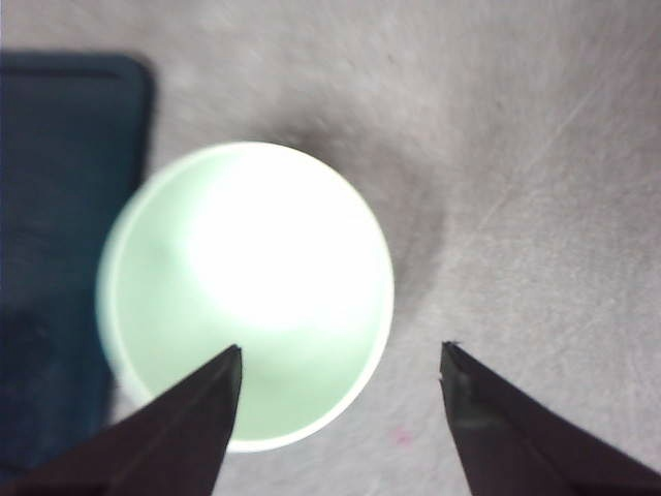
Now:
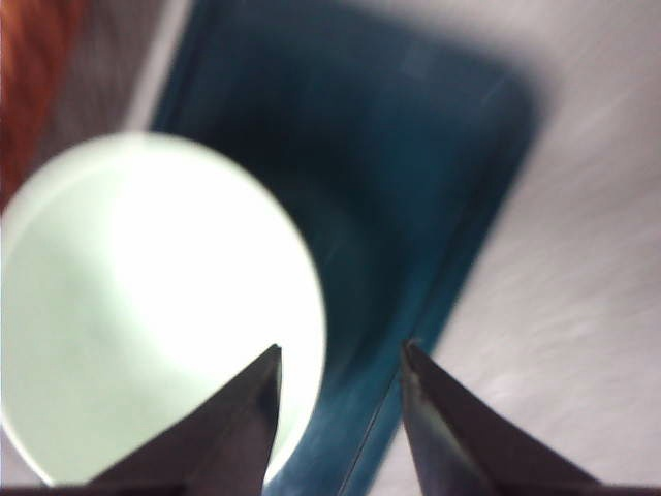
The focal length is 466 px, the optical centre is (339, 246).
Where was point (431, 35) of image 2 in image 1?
[67, 58]
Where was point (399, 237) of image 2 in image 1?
[84, 189]
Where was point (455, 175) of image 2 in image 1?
[105, 136]
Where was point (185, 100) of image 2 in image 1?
out of view
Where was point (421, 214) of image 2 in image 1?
[93, 169]
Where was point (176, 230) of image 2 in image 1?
out of view
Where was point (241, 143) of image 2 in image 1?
out of view
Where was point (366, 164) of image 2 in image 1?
[52, 149]
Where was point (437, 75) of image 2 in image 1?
[77, 80]
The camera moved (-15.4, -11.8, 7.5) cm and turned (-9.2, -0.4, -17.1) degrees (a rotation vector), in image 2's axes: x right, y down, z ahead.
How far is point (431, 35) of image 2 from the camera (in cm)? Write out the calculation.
Same point in image 1: (67, 58)
Lens distortion: small
Corrected for the turn = (67, 58) rotated by (9.2, 0.4, 17.1) degrees = (130, -115)
Shift in x = 130 - 431 = -301 px
Pixels from centre = 130 - 339 = -209 px
Depth = (focal length · move right - pixels from centre · move ahead) / shift = (466 · (-15.4) - (-209) · 7.5) / (-301) = (-7176.4 - (-1567.5)) / (-301) = -5608.9 / (-301) = 18.6 cm
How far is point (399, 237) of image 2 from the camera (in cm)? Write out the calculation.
Same point in image 1: (84, 189)
Lens distortion: small
Corrected for the turn = (84, 189) rotated by (9.2, 0.4, 17.1) degrees = (117, 36)
Shift in x = 117 - 399 = -282 px
Pixels from centre = 117 - 339 = -222 px
Depth = (focal length · move right - pixels from centre · move ahead) / shift = (466 · (-15.4) - (-222) · 7.5) / (-282) = (-7176.4 - (-1665)) / (-282) = -5511.4 / (-282) = 19.5 cm
